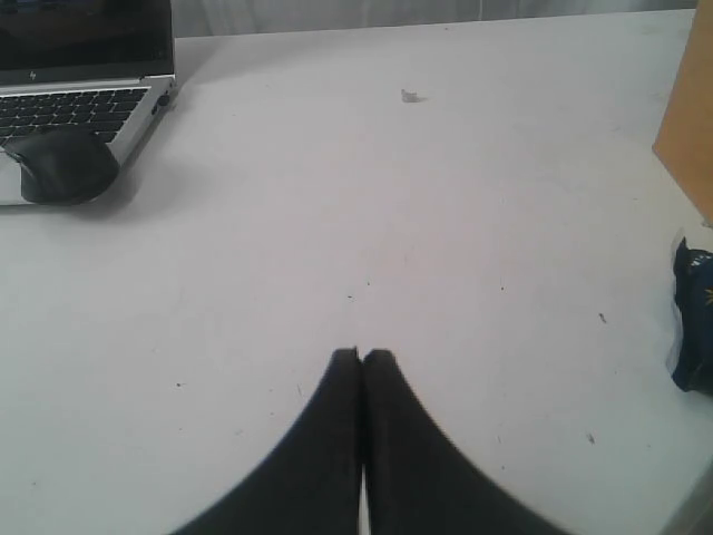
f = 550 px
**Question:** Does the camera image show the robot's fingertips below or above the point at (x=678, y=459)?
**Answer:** above

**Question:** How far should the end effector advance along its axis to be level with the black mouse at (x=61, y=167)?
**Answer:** 0.265 m

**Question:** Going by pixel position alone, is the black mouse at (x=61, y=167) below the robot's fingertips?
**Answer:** no

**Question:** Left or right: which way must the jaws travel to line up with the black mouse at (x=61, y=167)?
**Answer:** left

